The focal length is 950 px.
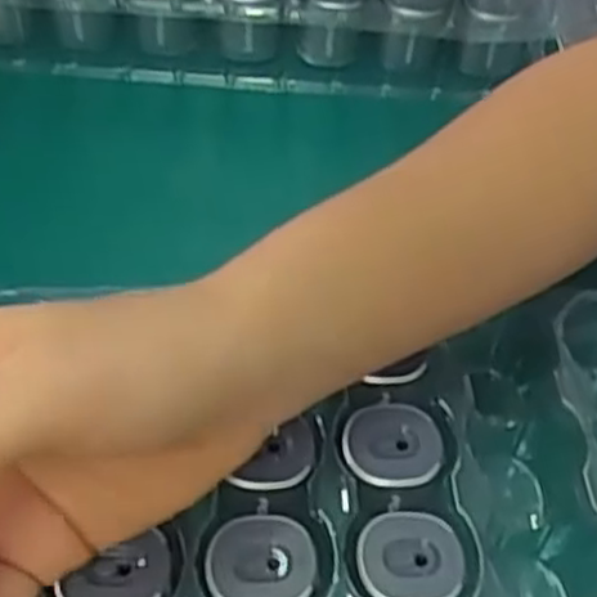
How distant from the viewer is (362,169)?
0.513 metres

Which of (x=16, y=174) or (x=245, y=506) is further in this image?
(x=16, y=174)

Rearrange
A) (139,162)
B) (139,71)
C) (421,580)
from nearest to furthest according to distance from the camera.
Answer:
(421,580), (139,71), (139,162)

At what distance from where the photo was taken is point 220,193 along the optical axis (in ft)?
1.722

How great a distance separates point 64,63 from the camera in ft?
1.464

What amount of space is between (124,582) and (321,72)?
0.279 meters

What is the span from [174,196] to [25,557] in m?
0.313

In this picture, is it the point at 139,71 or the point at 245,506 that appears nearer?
the point at 245,506

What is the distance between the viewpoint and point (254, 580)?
261 millimetres

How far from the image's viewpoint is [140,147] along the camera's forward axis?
19.33 inches

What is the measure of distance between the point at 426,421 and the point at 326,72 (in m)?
0.225

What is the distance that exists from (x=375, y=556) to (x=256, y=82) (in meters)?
0.255

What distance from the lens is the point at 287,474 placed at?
27.9cm

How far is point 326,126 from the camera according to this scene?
1.571 feet

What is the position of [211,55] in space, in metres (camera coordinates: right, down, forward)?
(-0.043, -0.120, 0.460)

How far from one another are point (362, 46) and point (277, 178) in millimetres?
98

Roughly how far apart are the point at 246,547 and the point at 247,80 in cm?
24.8

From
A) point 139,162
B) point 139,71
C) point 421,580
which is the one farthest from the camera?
point 139,162

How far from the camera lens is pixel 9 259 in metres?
0.549

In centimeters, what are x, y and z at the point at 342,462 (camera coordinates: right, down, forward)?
(1.3, 4.8, 28.3)

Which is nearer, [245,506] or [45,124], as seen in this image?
[245,506]

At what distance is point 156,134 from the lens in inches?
19.00

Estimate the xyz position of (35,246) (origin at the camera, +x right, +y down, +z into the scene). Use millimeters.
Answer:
(-150, -30, 545)
